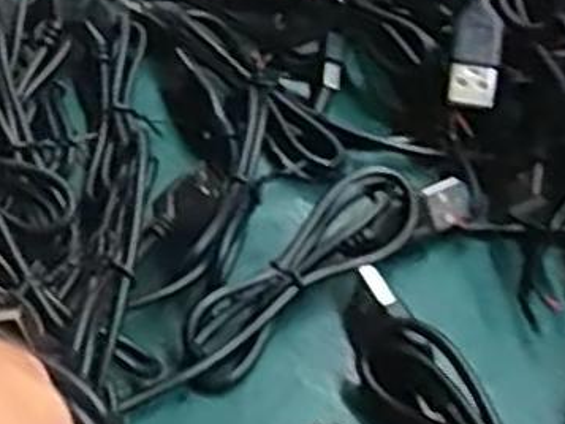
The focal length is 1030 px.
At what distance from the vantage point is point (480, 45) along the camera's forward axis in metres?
0.312

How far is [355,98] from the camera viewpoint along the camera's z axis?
1.113ft

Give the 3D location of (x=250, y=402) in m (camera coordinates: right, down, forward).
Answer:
(-0.008, 0.047, 0.260)

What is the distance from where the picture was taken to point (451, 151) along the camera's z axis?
0.318 meters

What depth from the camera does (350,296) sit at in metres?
0.280

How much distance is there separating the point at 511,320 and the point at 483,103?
0.064 meters

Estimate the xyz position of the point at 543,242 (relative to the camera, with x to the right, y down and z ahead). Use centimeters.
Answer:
(7.3, 0.8, 30.7)

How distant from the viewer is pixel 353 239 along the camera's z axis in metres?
0.284

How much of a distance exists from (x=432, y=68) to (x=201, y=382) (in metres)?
0.126

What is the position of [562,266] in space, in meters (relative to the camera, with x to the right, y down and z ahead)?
(0.078, 0.015, 0.304)

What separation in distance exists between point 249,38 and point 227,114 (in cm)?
4.6

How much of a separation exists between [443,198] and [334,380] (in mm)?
63

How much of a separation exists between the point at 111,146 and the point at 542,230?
12.5 cm

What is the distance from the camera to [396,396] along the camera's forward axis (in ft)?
0.846

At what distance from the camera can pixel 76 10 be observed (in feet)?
0.985

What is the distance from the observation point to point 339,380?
0.877ft

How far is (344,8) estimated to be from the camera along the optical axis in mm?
330
